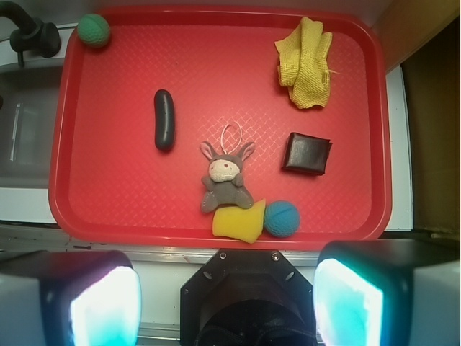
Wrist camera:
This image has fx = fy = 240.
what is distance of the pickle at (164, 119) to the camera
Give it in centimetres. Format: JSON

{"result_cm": 28.3}

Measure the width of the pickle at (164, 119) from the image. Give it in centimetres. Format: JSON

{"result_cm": 2.3}

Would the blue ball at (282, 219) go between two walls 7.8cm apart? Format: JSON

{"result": true}

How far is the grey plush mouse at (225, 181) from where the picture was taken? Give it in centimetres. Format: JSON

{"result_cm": 26.5}

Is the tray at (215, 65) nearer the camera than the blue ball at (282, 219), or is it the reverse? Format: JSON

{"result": "blue ball"}

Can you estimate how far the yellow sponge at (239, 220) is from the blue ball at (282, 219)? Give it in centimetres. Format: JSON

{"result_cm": 4.7}

